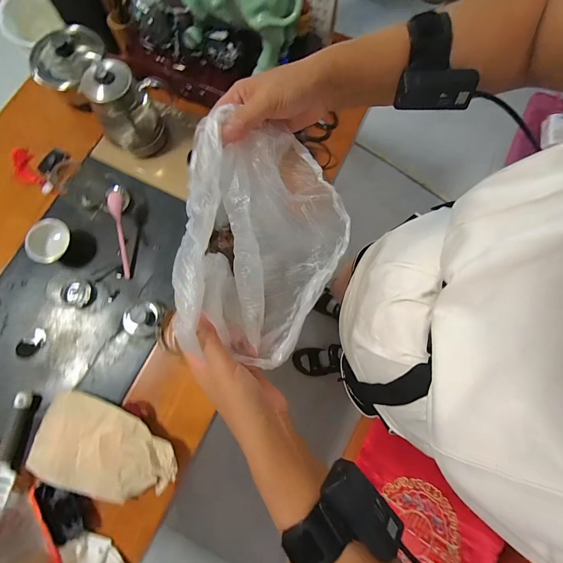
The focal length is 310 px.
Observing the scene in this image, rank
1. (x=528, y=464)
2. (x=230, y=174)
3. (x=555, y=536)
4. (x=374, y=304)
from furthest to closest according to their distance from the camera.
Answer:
1. (x=374, y=304)
2. (x=230, y=174)
3. (x=528, y=464)
4. (x=555, y=536)

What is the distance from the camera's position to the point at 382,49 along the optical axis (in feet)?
0.993

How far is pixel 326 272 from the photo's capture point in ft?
1.075

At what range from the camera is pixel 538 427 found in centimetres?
19.3

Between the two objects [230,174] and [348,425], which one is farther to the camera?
[348,425]

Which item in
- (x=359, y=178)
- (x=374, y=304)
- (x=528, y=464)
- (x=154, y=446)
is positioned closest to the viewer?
(x=528, y=464)

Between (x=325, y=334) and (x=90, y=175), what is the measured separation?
40.99 inches

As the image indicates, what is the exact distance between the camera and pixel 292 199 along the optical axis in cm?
33.3

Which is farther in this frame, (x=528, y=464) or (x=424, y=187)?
(x=424, y=187)

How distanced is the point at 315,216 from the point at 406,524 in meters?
0.852

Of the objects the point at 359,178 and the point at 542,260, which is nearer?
the point at 542,260

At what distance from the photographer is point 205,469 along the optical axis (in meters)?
1.254

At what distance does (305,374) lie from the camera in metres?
1.282

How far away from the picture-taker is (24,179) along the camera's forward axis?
70.4 cm

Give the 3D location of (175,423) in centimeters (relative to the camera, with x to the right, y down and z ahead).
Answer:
(-19.8, 26.6, 58.5)

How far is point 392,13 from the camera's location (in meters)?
1.933

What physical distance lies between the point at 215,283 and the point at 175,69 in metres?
0.590

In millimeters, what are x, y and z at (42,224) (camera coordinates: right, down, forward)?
(-474, -113, 619)

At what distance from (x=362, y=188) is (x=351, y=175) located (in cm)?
9.1

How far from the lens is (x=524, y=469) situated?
194mm

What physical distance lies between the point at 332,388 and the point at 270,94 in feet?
3.757

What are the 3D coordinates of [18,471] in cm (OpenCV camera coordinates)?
(-48.3, 34.9, 57.3)
